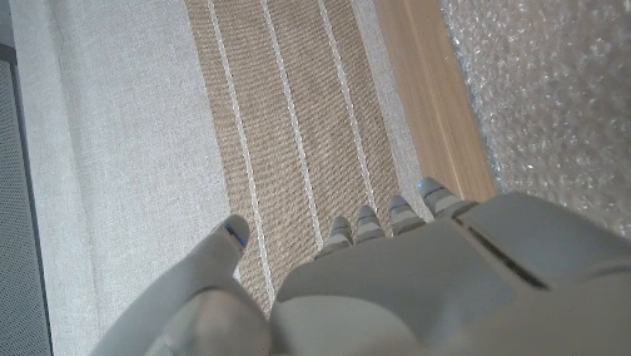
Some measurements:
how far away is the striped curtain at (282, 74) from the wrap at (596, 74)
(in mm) 493
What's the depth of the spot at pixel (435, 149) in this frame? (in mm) 388
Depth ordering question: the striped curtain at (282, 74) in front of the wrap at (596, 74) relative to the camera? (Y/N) N
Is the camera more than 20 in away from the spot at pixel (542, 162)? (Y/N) N
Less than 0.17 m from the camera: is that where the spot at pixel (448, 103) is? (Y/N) N
